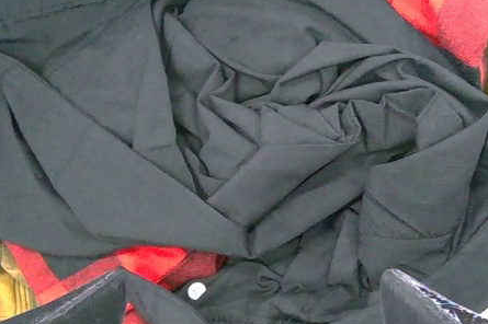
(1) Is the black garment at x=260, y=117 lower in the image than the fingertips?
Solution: No.
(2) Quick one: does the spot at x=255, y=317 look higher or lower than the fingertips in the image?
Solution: Lower.
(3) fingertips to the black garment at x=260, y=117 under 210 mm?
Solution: Yes.
